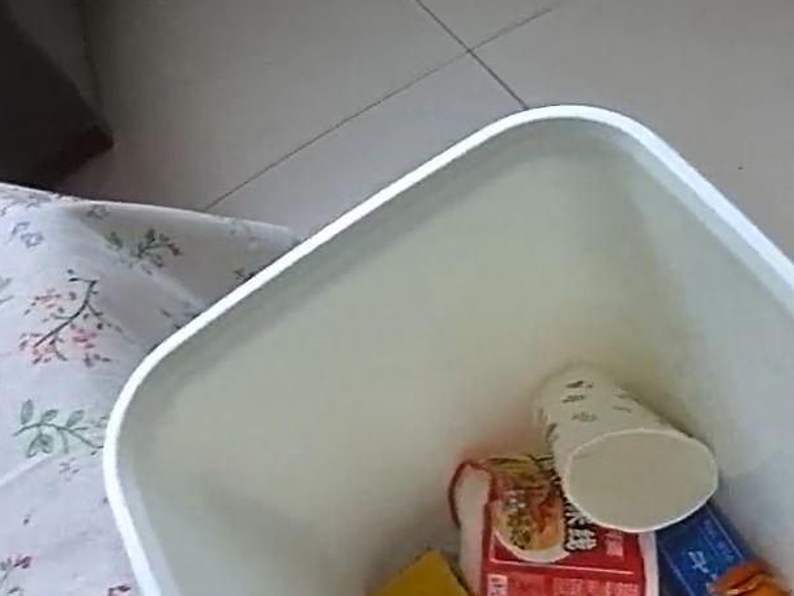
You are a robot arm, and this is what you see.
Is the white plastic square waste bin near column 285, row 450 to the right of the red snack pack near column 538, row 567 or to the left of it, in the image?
left

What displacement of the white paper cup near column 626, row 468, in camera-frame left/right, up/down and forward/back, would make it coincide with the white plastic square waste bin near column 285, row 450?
left by 14.9 cm, up by 1.0 cm, back by 3.7 cm

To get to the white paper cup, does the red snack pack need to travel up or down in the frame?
up

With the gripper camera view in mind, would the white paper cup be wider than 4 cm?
yes

